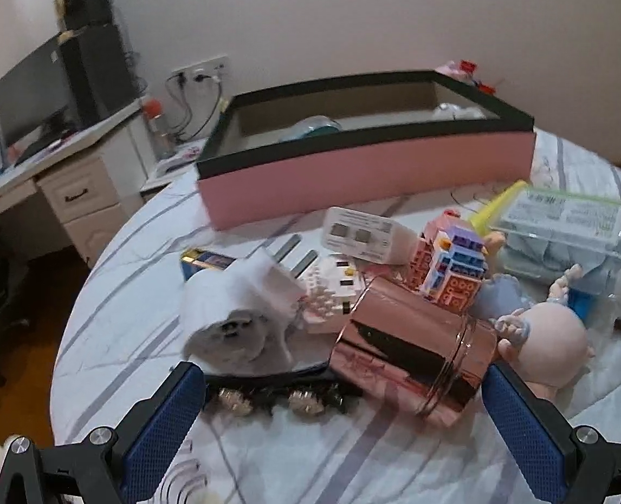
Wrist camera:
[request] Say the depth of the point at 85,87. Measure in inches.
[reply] 34.8
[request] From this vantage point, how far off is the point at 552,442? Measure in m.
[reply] 0.053
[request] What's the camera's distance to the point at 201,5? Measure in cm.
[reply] 102.8
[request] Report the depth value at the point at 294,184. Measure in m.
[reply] 0.245
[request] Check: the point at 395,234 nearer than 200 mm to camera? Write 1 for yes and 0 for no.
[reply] 1
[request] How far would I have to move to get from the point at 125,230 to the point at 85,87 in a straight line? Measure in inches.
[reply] 41.0
